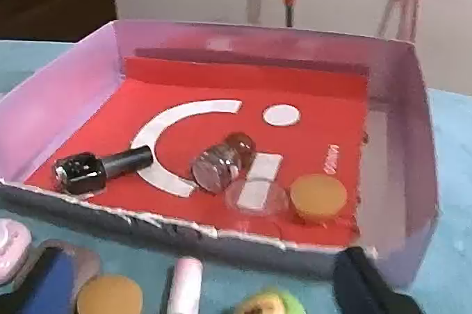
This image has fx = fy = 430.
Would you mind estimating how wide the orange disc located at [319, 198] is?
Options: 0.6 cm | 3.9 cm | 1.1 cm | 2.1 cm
3.9 cm
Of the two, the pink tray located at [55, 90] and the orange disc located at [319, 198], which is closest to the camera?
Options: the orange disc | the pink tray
the orange disc
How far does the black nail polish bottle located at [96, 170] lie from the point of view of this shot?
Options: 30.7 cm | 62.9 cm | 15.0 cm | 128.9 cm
30.7 cm
